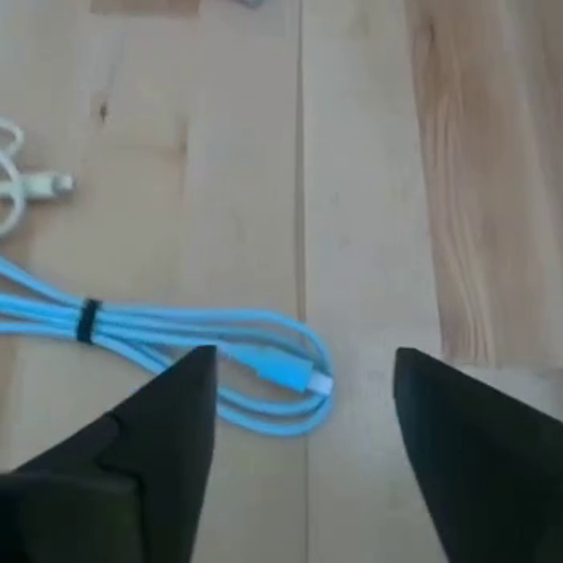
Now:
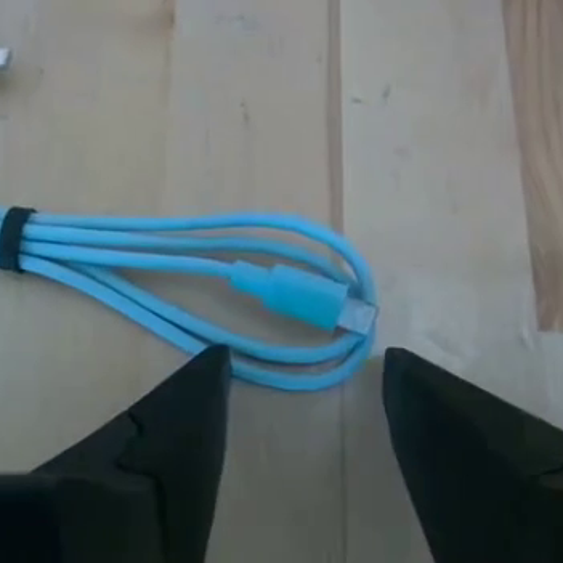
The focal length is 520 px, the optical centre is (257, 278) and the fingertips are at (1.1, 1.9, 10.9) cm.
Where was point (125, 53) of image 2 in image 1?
[153, 175]
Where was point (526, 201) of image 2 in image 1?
[435, 273]
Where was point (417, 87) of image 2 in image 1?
[358, 192]
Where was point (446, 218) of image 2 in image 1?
[379, 289]
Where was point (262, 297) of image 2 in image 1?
[256, 369]
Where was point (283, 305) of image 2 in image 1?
[270, 375]
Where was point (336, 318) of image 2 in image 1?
[306, 384]
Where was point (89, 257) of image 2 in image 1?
[138, 336]
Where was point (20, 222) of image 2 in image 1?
[93, 310]
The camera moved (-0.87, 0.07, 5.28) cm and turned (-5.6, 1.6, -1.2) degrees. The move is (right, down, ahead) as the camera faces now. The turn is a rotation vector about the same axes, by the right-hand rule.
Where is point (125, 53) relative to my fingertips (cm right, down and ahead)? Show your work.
In image 1: (153, 175)
Lens distortion: small
Corrected for the turn = (153, 175) rotated by (5.6, -1.6, 1.2) degrees = (138, 118)
Parallax in y = 118 - 53 = 65 px
Pixels from centre = 118 - 278 = -160 px
Depth = (focal length * move down - pixels from centre * move ahead) / parallax = (520 * 0.07 - (-160) * 5.28) / 65 = (36.4 - (-844.8)) / 65 = 881.2 / 65 = 13.6 cm
Right of the camera = (x - centre x) * depth / focal length = (125 - 257) * 13.6 / 520 = -3.5 cm
Down from the camera = (y - centre y) * depth / focal length = (53 - 278) * 13.6 / 520 = -5.9 cm
Offset = (right, down, depth) - fingertips = (-3.5, -5.9, 13.6) - (1.1, 1.9, 10.9) = (-4.6, -7.8, 2.7) cm
Between the fingers? no
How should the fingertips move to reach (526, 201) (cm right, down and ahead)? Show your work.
In image 1: (435, 273)
Lens distortion: small
Corrected for the turn = (435, 273) rotated by (5.6, -1.6, 1.2) degrees = (420, 226)
Parallax in x = 420 - 526 = -106 px
Pixels from centre = 420 - 257 = 163 px
Depth = (focal length * move right - pixels from centre * move ahead) / parallax = (520 * (-0.87) - 163 * 5.28) / (-106) = (-452.4 - 860.64) / (-106) = -1313.04 / (-106) = 12.4 cm
Right of the camera = (x - centre x) * depth / focal length = (526 - 257) * 12.4 / 520 = 6.4 cm
Down from the camera = (y - centre y) * depth / focal length = (201 - 278) * 12.4 / 520 = -1.8 cm
Offset = (right, down, depth) - fingertips = (6.4, -1.8, 12.4) - (1.1, 1.9, 10.9) = (5.3, -3.7, 1.5) cm
Between the fingers? no
